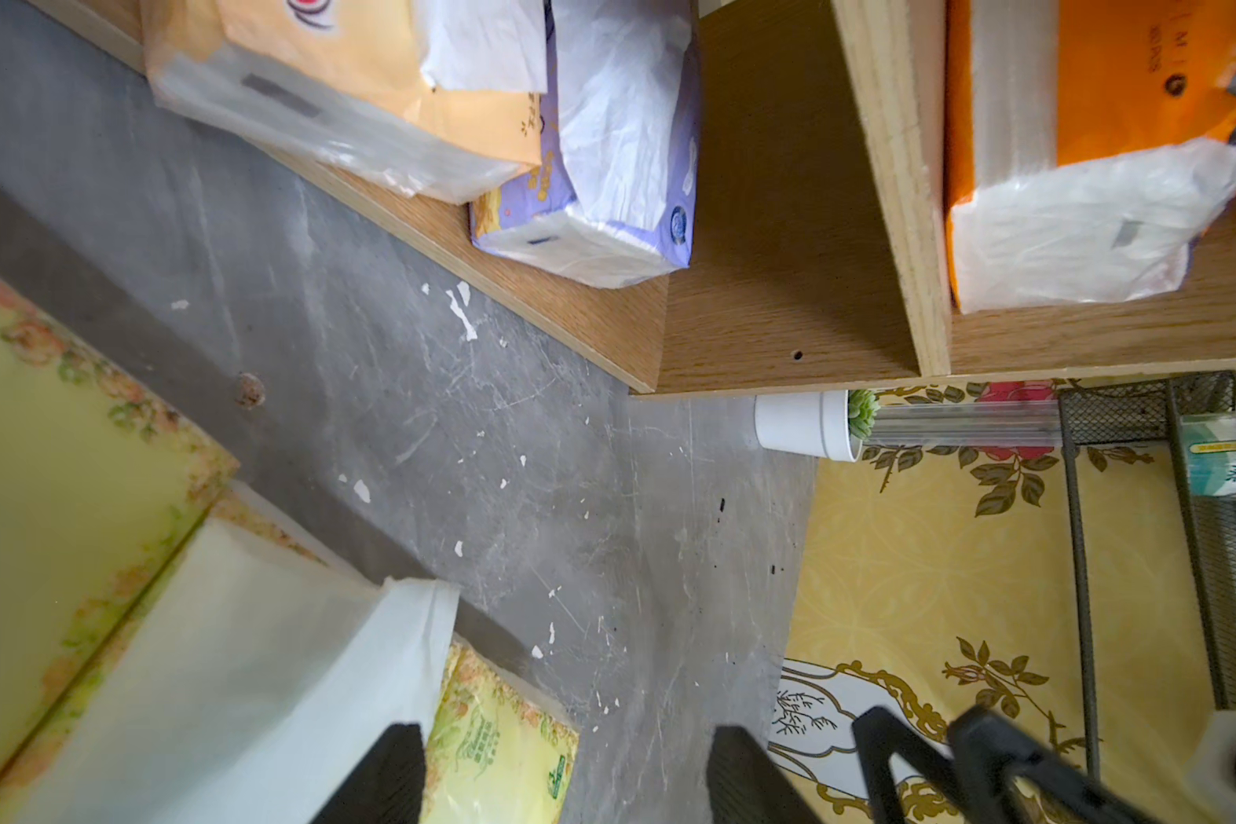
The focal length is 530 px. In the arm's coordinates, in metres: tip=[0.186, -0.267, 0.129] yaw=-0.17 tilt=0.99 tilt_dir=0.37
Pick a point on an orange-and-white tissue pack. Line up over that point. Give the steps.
Orange-and-white tissue pack: at (1111, 106)
Spot straight below the gripper: (362, 668)
Error right in the picture ≈ 0.151 m
Error up in the picture ≈ 0.145 m
Picture right, in the arm's axes = (cos(yaw), sin(yaw)) = (cos(-0.17), sin(-0.17)) = (0.986, -0.169)
Picture up, in the arm's axes = (-sin(yaw), cos(yaw)) = (0.169, 0.986)
Move = error right * picture right + error up * picture up = 0.151 * (0.986, -0.169) + 0.145 * (0.169, 0.986) = (0.173, 0.117) m
Goal = tip + move = (0.186, -0.267) + (0.173, 0.117) = (0.359, -0.150) m
Length of the move = sqrt(0.173^2 + 0.117^2) = 0.209 m
Lined up already (within 0.02 m)? 0.209 >= 0.02, so no
